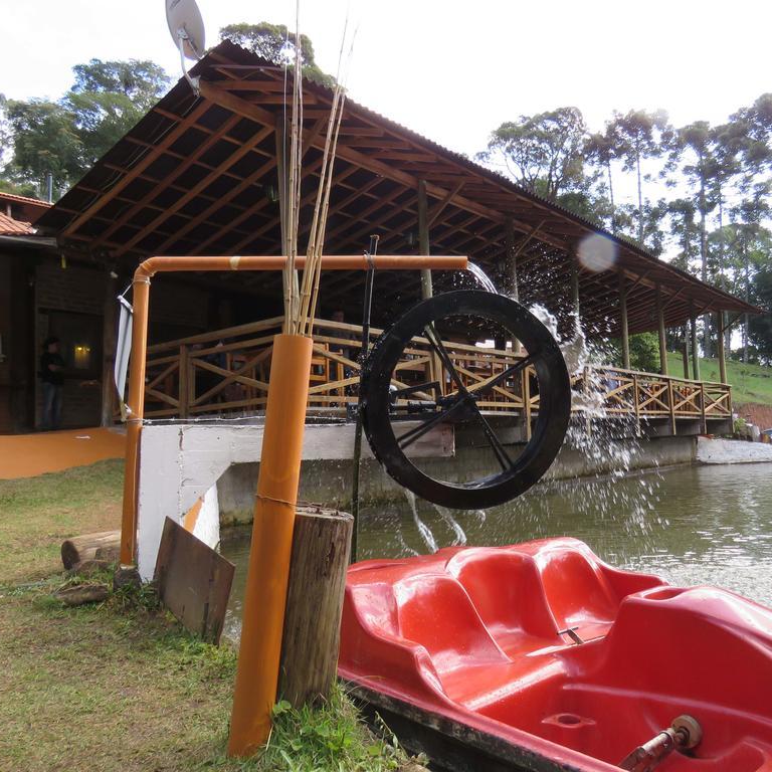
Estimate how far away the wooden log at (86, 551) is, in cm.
392.6
